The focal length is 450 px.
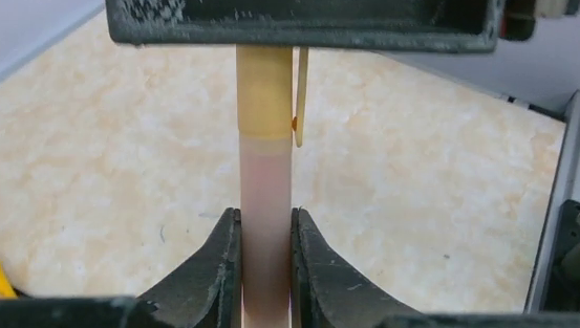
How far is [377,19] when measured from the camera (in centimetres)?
10.0

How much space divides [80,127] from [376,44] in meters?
0.553

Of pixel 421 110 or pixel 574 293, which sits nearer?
pixel 574 293

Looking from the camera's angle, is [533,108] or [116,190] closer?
[116,190]

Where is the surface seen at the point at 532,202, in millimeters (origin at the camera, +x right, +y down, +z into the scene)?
(287, 46, 550)

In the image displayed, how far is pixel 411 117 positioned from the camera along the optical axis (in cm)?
62.2

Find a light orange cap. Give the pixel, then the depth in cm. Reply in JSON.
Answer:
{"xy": [265, 94], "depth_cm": 10.9}

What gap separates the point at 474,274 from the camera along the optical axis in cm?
48.6

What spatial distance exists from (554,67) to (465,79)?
0.390 feet

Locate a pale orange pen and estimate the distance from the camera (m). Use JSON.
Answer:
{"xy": [267, 266], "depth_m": 0.126}

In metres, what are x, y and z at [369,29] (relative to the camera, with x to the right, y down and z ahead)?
(0.017, -0.028, 0.096)

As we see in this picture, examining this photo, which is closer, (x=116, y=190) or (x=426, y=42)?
(x=426, y=42)

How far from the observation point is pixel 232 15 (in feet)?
0.321

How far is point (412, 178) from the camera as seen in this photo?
55.8 centimetres

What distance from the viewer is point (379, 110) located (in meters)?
0.626

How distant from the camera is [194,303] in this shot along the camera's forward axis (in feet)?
0.244

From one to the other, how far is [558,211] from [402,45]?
53.9 centimetres

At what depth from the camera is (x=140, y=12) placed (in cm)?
9.6

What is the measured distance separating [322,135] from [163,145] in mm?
203
